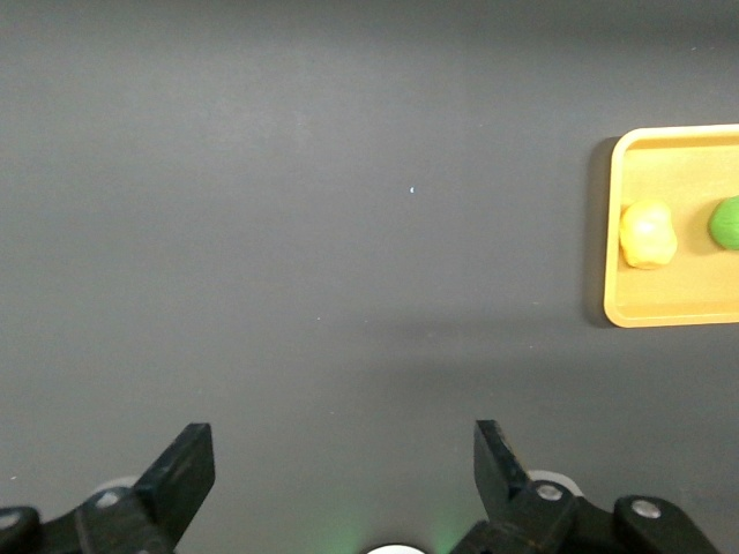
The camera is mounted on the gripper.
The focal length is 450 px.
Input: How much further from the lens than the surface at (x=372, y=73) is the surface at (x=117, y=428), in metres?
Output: Around 0.093 m.
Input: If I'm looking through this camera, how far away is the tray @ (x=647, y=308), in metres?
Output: Around 0.636 m.
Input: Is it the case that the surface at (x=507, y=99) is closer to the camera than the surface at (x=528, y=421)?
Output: Yes.
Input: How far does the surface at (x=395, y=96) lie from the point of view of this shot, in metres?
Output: Around 0.584 m.
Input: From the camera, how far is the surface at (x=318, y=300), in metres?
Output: Around 0.636 m.
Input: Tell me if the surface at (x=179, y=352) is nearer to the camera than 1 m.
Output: Yes.
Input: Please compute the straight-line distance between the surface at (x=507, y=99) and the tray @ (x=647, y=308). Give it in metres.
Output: Around 0.355 m.
